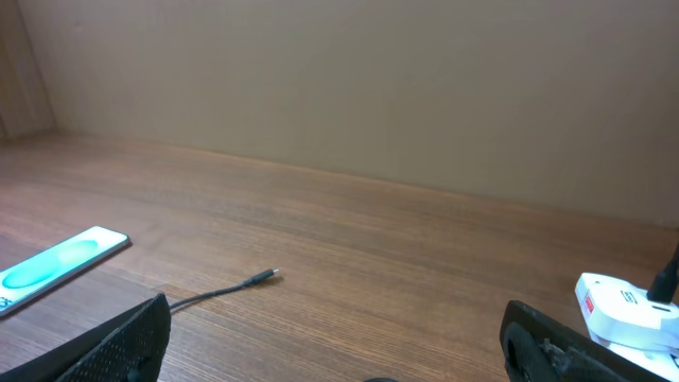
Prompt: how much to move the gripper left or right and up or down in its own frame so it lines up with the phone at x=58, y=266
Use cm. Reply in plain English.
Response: Aligning the claw with the phone at x=58, y=266 in the end effector's frame takes 31.0 centimeters to the left and 16.4 centimeters down.

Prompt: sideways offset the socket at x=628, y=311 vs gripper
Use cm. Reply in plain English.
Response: The lateral shift required before the jaws line up with the socket at x=628, y=311 is 23.7 centimeters to the right.

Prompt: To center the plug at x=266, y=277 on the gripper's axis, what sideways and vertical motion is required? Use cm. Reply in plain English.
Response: In the end effector's frame, pointing the fingers straight at the plug at x=266, y=277 calls for a shift of 7.8 centimeters to the left and 17.5 centimeters down.

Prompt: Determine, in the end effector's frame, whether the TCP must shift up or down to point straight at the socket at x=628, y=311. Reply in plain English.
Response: In the end effector's frame, the vertical direction toward the socket at x=628, y=311 is down.

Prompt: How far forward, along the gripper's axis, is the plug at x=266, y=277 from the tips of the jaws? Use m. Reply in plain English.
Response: Only counting the approach direction, the plug at x=266, y=277 is forward of the fingertip plane by 0.233 meters.

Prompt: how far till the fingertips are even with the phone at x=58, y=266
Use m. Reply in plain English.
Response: In the pointing direction, the distance still to close between the jaws and the phone at x=58, y=266 is 0.235 meters.

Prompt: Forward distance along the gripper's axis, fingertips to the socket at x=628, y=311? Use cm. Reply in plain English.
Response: The along-axis distance from the fingertips to the socket at x=628, y=311 works out to 14.1 centimeters.

